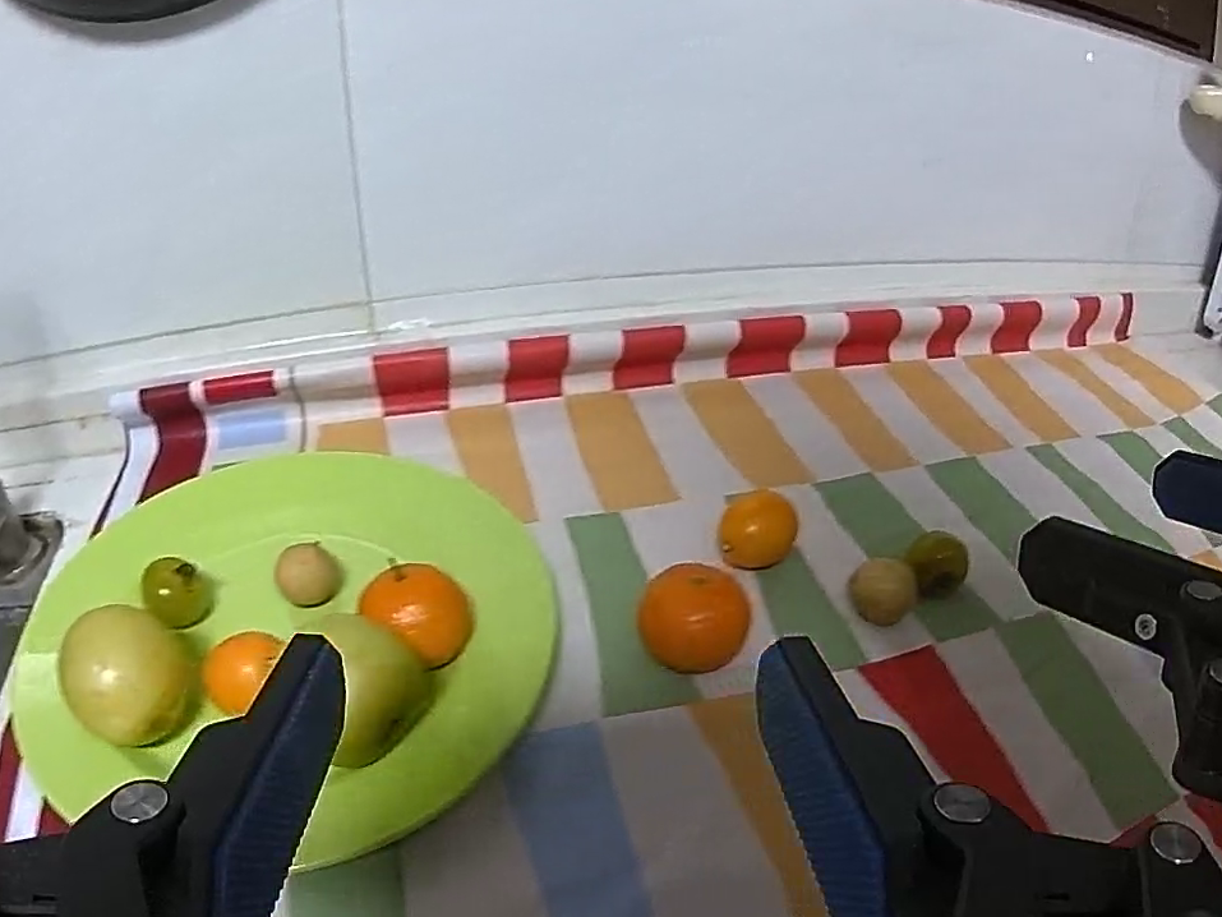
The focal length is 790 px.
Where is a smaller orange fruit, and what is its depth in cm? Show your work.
Location: (761, 528)
Edge pixels: (757, 491), (757, 568)
Size in pixels = 568 - 491 = 77 px
Physical size: about 3.3 cm
Distance from the camera = focal length * physical size / size in pixels = 790 * 3.3 / 77 = 33.9 cm
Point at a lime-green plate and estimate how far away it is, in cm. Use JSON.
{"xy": [378, 510], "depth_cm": 34.7}
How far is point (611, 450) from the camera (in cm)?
40.8
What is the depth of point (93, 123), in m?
0.335
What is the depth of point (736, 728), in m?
0.259
